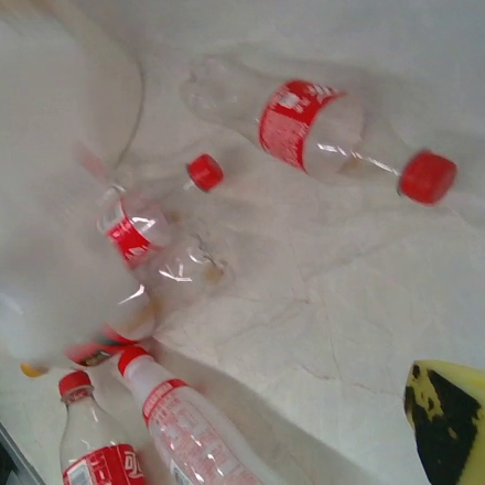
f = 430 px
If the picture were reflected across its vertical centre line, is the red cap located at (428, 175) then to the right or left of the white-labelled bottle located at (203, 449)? left
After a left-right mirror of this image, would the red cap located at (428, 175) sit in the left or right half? left
